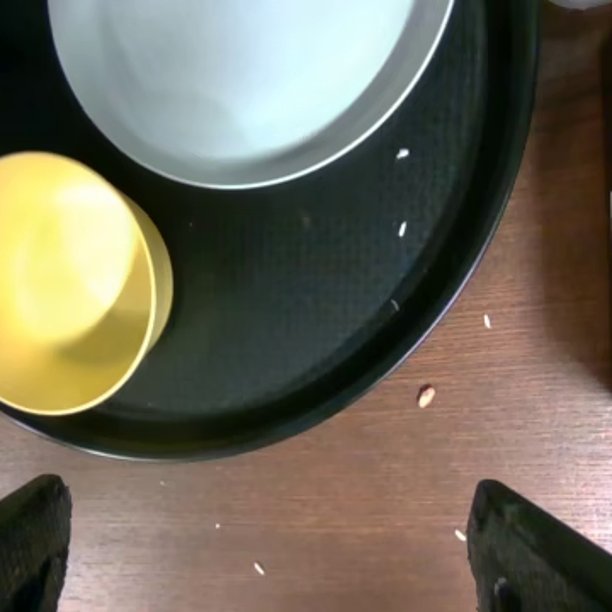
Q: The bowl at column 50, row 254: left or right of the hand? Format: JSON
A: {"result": "left"}
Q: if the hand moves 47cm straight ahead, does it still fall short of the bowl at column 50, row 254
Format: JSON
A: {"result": false}
